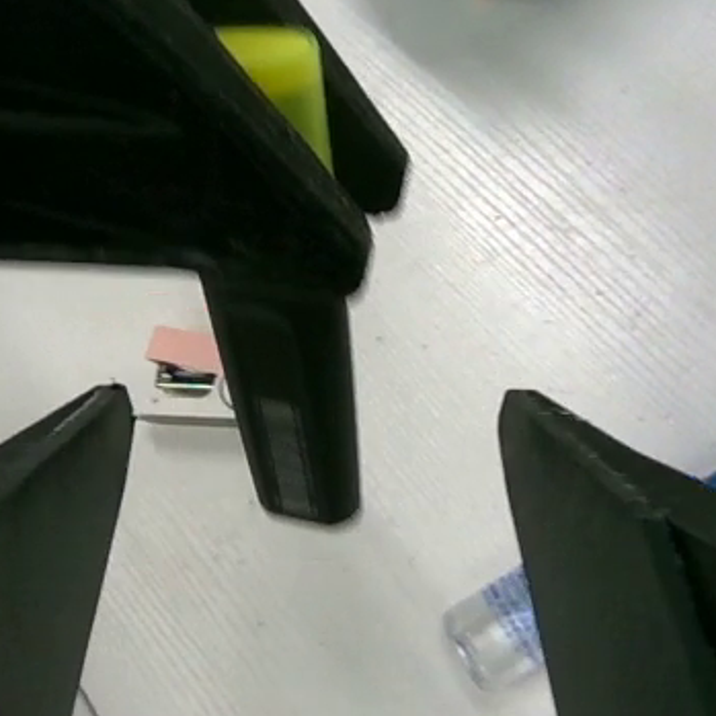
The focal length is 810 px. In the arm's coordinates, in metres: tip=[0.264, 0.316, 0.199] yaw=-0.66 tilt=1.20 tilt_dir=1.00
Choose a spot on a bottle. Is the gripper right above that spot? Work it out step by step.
Bottle: pixel (493, 632)
Going straight down, the gripper lands at: (311, 405)
Error right in the image ~ 0.020 m
Error up in the image ~ -0.052 m
Image right, in the arm's axes = (cos(yaw), sin(yaw)) = (cos(-0.66), sin(-0.66)) = (0.790, -0.613)
Image up, in the arm's axes = (-sin(yaw), cos(yaw)) = (0.613, 0.790)
Move = error right * image right + error up * image up = 0.020 * (0.790, -0.613) + (-0.052) * (0.613, 0.790) = (-0.016, -0.053) m
New position = tip + move = (0.264, 0.316) + (-0.016, -0.053) = (0.248, 0.263) m
Length of the move = sqrt((-0.016)**2 + (-0.053)**2) = 0.055 m
Lined up (within 0.02 m)? 0.055 >= 0.02, so no
